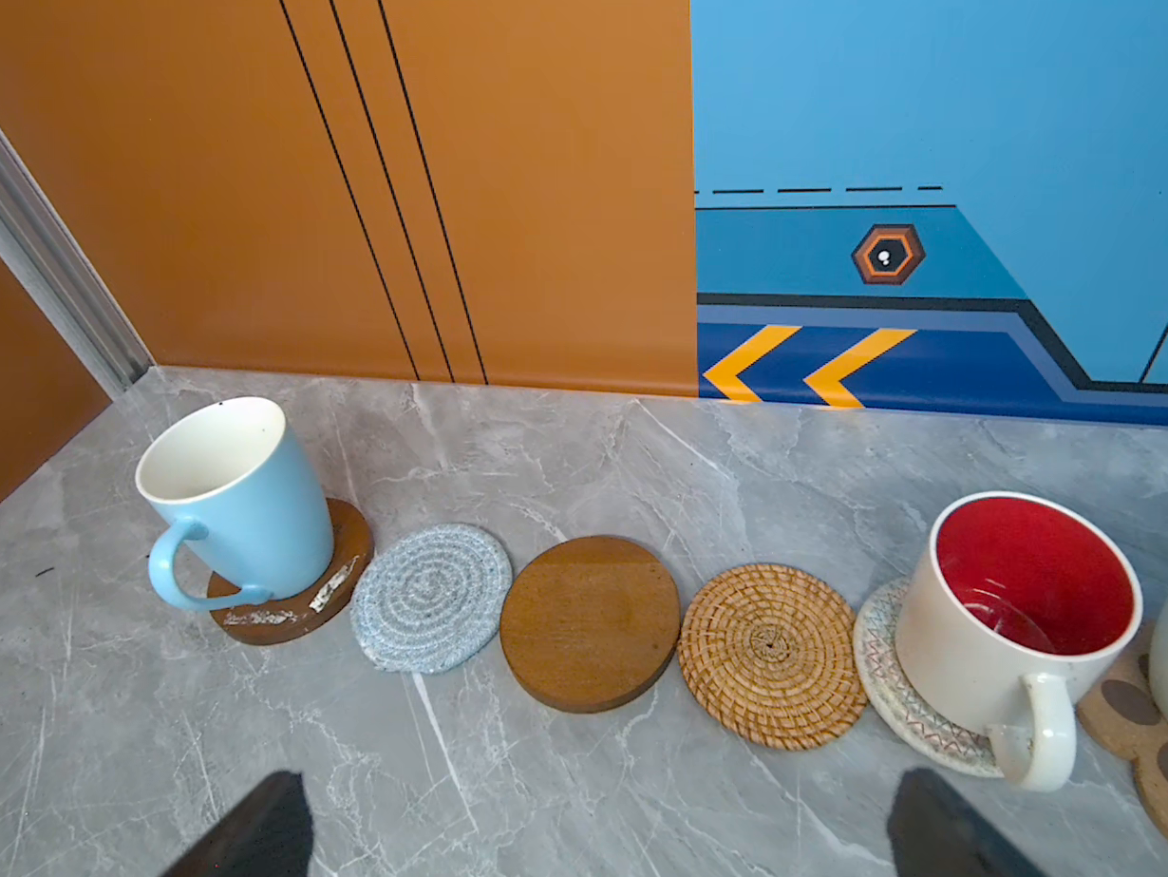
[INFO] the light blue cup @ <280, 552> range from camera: 386mm
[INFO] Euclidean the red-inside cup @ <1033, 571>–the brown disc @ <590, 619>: 240mm
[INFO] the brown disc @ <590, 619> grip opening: 108mm
